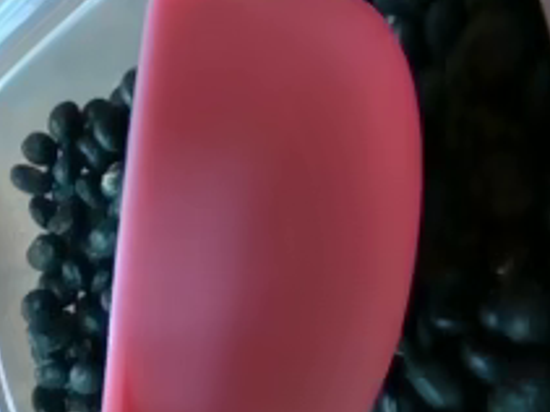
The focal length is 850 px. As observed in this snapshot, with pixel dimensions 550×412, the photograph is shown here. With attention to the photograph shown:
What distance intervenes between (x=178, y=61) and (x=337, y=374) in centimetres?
4.4

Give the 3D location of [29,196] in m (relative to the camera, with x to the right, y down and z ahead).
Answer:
(-0.060, -0.003, 0.204)

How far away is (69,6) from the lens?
163mm

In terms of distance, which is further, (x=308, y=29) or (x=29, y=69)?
(x=29, y=69)

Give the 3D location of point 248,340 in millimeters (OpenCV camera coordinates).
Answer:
(-3, 17, 105)

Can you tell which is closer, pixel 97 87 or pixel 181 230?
pixel 181 230

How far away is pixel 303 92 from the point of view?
110mm

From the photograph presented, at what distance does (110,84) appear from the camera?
189 millimetres

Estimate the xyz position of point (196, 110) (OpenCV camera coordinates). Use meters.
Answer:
(-0.010, -0.011, 0.105)

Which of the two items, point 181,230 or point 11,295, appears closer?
point 181,230

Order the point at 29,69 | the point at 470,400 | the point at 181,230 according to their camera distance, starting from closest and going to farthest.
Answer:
1. the point at 181,230
2. the point at 470,400
3. the point at 29,69

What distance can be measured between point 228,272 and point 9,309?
0.113 m

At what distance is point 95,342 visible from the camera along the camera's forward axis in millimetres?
192

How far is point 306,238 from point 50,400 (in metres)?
0.112

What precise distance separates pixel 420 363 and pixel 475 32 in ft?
0.167

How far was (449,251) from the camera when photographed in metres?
0.136

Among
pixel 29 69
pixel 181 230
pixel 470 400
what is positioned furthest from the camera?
pixel 29 69

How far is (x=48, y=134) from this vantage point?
0.200 m

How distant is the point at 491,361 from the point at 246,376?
1.74 inches

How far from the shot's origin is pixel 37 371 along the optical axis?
196 millimetres

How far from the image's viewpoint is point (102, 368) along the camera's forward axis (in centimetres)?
18.9

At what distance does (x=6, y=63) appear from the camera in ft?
0.584
